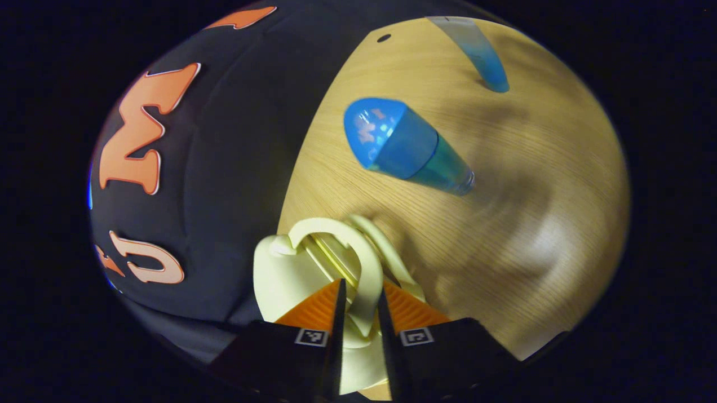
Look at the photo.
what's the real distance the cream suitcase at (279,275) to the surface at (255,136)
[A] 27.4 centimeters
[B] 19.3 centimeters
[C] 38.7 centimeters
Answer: [C]
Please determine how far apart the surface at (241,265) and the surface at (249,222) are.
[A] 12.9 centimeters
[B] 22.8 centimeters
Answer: [B]
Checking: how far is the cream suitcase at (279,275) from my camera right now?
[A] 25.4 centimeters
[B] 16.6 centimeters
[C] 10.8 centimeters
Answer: [B]
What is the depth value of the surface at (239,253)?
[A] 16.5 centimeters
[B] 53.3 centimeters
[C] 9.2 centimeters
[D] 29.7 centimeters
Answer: [B]
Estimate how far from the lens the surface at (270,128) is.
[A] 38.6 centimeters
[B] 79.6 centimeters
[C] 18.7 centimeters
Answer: [A]
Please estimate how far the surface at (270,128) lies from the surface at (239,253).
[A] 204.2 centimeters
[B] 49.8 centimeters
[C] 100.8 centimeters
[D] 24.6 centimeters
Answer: [B]
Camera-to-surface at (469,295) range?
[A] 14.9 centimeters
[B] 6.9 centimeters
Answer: [A]
